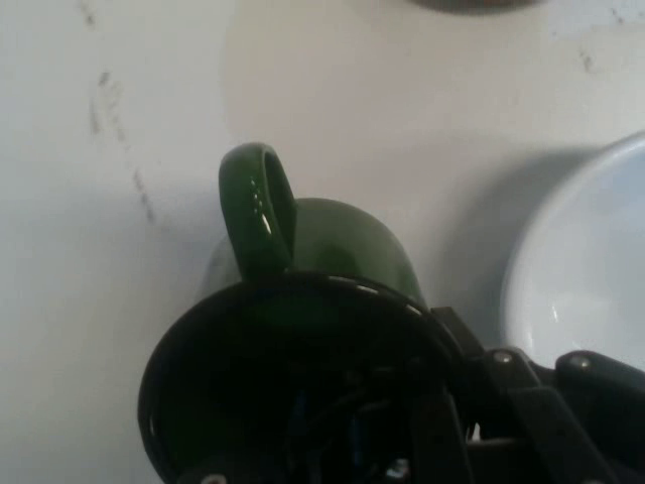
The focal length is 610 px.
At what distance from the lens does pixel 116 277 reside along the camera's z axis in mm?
324

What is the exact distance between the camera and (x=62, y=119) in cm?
32.0

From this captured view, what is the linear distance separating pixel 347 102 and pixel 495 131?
0.240ft

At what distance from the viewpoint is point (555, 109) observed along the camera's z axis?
291mm

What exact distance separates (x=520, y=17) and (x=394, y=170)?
0.092 meters

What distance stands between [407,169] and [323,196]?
44mm

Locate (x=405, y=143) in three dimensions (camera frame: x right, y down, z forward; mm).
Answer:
(40, -48, 301)

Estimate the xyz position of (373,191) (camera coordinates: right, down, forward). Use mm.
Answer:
(25, -25, 305)

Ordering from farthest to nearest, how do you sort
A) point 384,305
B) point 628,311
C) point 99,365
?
point 99,365 > point 628,311 > point 384,305

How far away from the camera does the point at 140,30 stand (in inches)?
12.27

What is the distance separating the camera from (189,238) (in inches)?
12.52

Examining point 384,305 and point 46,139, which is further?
point 46,139

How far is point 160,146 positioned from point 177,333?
0.593 feet

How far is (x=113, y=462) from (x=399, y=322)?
24.6 cm

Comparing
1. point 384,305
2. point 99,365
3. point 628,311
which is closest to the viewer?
point 384,305

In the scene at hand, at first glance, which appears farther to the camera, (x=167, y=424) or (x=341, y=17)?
(x=341, y=17)

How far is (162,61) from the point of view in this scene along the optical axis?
312mm

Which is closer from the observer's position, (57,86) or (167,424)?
(167,424)

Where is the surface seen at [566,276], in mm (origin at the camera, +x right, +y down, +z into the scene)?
(115, 17, 290)

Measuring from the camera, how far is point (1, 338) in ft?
1.098

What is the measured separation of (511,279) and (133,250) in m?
0.193

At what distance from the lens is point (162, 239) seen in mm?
320

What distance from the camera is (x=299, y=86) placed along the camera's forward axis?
0.304m
